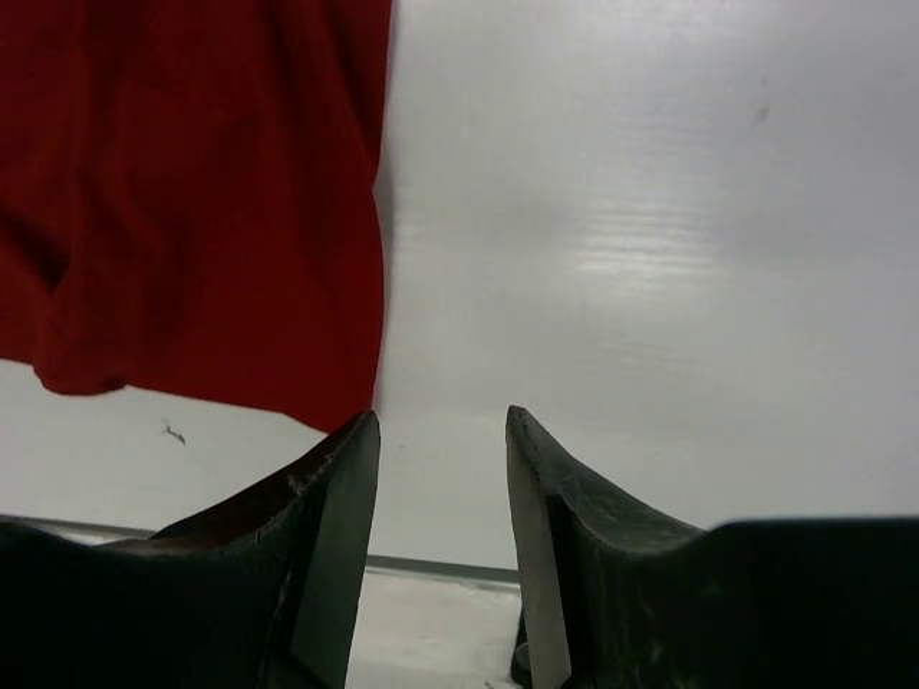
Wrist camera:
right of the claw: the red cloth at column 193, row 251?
nope

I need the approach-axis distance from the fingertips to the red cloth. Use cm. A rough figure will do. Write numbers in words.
nine centimetres

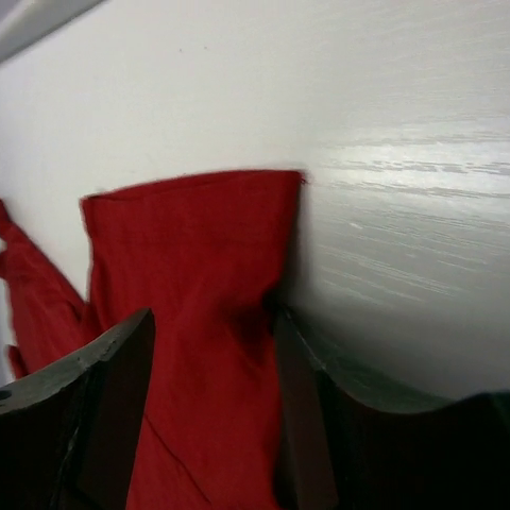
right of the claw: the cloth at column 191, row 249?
nope

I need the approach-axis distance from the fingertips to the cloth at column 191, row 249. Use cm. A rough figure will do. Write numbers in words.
four centimetres

